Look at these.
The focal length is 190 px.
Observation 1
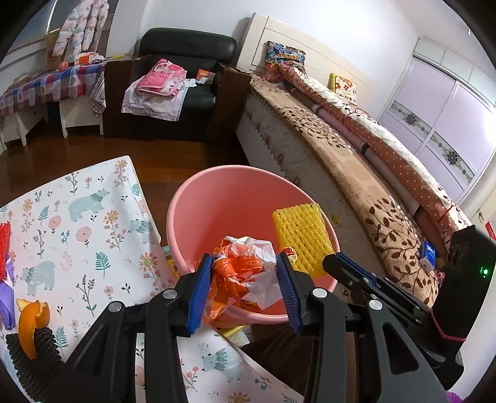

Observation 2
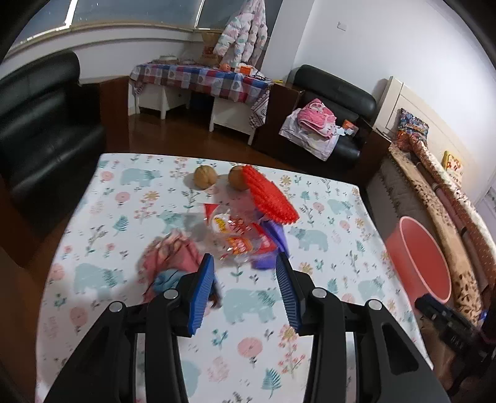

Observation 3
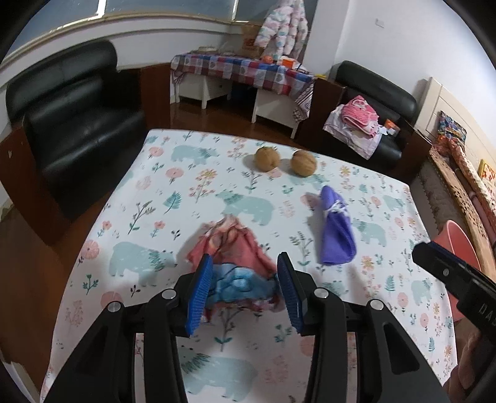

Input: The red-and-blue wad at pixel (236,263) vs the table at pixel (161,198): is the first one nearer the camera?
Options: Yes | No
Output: Yes
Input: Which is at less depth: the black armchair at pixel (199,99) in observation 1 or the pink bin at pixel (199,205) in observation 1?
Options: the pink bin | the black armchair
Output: the pink bin
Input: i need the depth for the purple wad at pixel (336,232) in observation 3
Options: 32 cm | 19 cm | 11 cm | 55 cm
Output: 19 cm
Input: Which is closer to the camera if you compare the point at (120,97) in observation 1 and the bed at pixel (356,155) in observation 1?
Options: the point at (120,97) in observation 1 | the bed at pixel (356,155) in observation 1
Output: the bed at pixel (356,155) in observation 1
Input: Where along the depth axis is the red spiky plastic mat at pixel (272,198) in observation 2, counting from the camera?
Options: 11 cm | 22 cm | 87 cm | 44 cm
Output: 22 cm
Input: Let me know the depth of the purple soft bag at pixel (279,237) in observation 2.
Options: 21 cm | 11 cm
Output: 21 cm
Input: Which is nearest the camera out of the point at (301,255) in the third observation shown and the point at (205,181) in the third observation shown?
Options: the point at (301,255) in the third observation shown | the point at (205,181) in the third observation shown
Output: the point at (301,255) in the third observation shown
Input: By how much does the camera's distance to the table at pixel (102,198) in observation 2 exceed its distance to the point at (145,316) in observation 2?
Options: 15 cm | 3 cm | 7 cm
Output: 15 cm
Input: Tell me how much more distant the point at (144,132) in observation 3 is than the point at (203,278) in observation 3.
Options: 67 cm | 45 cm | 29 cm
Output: 67 cm
